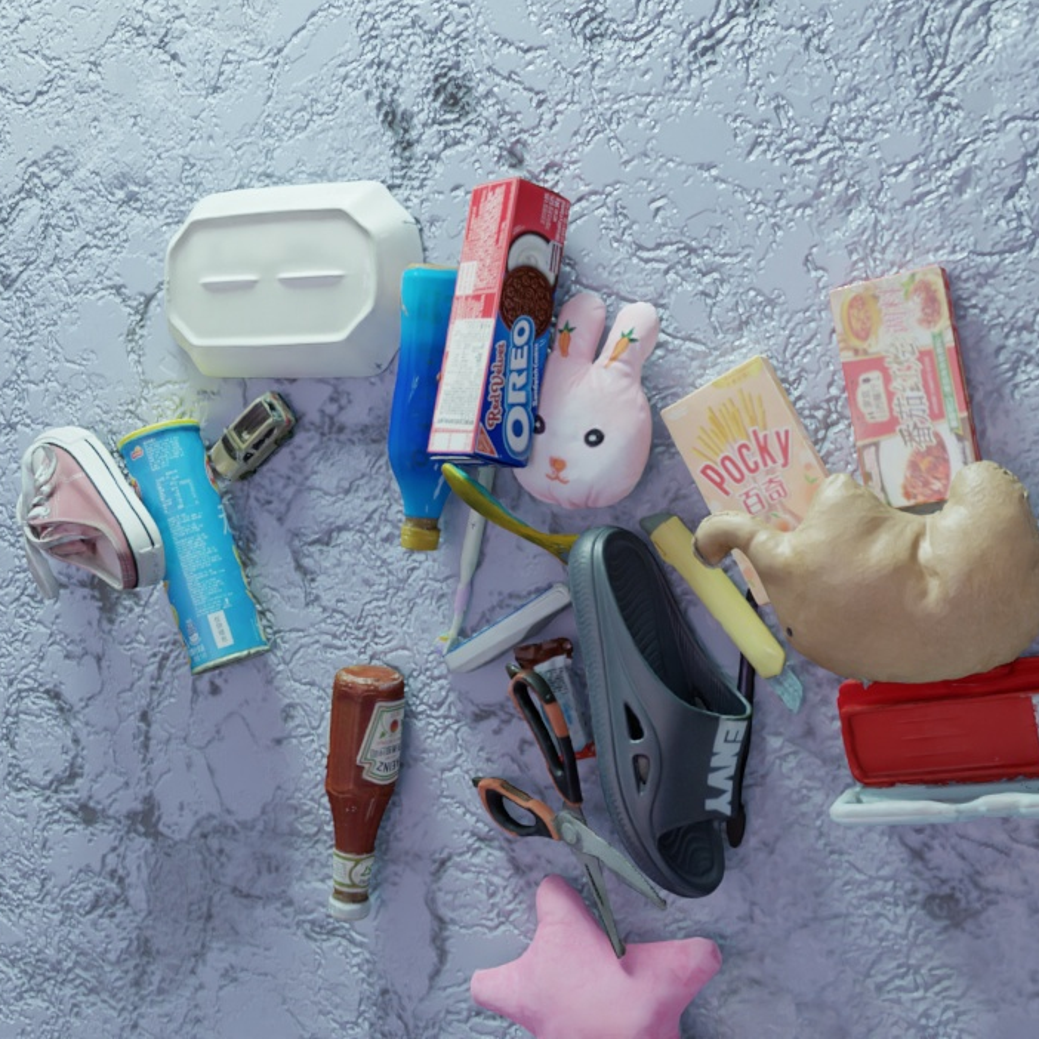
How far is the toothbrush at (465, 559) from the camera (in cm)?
106.5
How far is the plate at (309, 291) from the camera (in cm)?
112.7
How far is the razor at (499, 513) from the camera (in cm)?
101.3
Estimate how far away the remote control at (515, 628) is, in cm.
103.2
